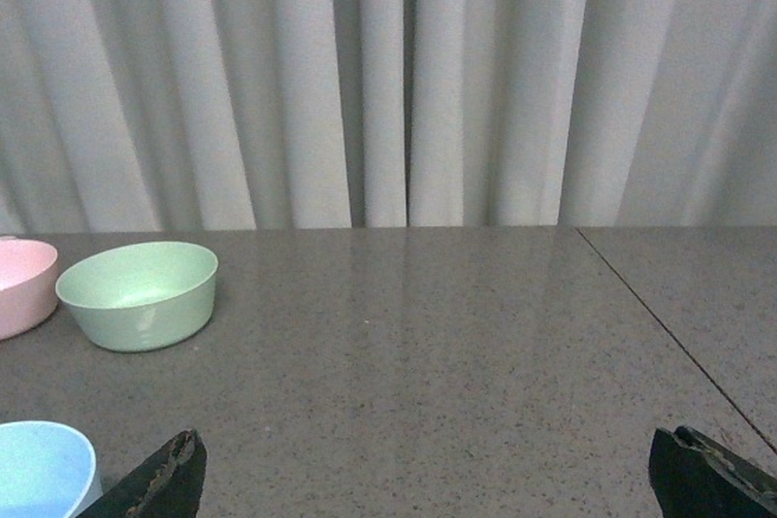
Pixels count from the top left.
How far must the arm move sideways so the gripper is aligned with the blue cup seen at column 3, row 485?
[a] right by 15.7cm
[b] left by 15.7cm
[b]
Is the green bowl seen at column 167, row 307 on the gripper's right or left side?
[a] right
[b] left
[b]
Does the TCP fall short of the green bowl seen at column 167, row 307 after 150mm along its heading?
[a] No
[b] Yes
[b]
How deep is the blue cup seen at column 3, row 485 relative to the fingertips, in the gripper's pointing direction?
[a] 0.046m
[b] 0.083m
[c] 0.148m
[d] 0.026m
[b]
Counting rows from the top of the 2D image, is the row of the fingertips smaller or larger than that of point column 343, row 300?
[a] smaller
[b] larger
[b]
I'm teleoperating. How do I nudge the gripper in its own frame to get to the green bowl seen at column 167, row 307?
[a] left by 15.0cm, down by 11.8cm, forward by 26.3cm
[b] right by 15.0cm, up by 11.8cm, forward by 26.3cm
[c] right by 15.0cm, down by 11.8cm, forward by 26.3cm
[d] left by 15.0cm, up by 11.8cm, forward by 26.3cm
[a]
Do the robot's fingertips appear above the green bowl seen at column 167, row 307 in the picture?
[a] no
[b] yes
[a]
